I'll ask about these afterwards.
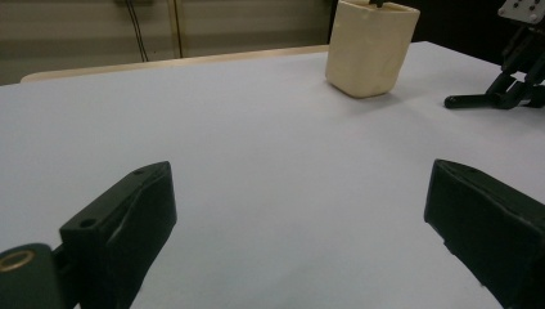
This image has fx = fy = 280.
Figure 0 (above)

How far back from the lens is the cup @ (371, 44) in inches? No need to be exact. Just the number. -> 13
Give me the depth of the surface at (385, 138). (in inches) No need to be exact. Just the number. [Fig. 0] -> 12
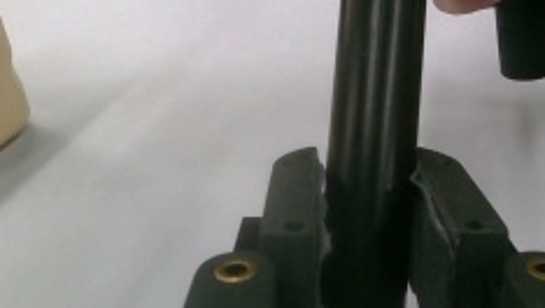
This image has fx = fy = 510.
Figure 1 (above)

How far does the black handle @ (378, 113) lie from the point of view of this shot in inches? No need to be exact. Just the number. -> 3
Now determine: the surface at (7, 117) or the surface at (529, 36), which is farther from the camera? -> surface at (7, 117)
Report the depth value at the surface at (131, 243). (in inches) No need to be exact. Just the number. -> 9
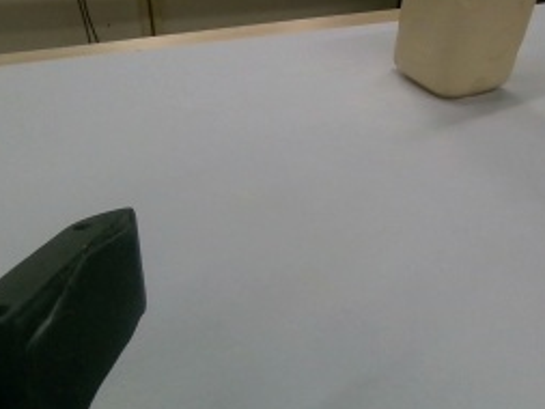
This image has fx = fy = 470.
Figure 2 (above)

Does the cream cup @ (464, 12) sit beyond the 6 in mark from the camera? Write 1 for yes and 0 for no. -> 1
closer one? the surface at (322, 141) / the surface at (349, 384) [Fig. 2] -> surface at (349, 384)
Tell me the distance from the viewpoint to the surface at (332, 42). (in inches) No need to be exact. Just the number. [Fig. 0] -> 15
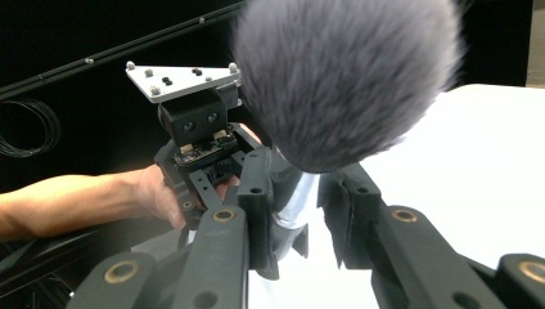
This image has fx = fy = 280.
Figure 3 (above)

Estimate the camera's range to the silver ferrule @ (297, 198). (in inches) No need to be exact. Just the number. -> 3
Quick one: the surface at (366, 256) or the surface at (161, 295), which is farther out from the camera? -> surface at (366, 256)
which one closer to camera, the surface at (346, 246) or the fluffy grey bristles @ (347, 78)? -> fluffy grey bristles @ (347, 78)
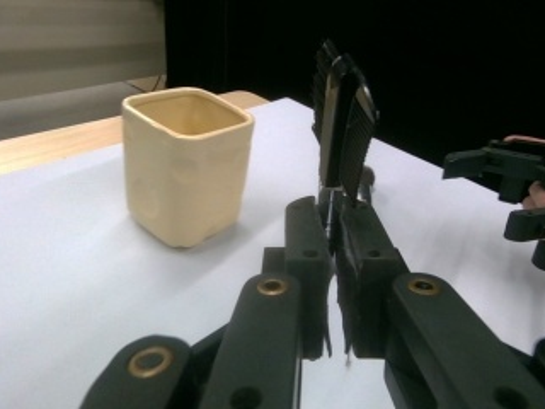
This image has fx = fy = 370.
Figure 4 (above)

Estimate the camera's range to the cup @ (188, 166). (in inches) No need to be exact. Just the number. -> 10
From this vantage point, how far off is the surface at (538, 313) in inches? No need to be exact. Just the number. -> 13
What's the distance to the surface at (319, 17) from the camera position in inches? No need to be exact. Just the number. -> 44
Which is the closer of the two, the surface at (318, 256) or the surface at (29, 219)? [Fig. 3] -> surface at (318, 256)
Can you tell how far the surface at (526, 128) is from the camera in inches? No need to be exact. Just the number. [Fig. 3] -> 13
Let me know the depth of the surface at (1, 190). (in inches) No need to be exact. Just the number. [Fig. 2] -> 10
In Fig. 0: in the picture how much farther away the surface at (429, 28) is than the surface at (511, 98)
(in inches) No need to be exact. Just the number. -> 30
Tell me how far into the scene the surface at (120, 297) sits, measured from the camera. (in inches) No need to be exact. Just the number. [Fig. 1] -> 8
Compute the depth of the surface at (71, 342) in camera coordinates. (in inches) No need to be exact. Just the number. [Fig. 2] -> 3
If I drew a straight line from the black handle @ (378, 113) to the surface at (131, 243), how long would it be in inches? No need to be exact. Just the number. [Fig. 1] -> 6
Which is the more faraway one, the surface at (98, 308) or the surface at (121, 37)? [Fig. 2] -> surface at (121, 37)
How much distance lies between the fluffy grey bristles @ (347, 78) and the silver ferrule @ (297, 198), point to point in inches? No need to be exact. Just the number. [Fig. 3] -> 2
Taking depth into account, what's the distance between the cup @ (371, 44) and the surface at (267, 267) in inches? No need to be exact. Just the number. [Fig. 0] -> 11
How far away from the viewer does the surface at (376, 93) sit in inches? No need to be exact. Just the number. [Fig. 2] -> 15
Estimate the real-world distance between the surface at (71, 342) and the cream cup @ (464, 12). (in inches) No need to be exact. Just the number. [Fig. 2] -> 13
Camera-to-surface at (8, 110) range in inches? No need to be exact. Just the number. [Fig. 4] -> 63
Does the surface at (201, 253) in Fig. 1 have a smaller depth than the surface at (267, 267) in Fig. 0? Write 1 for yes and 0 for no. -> 0
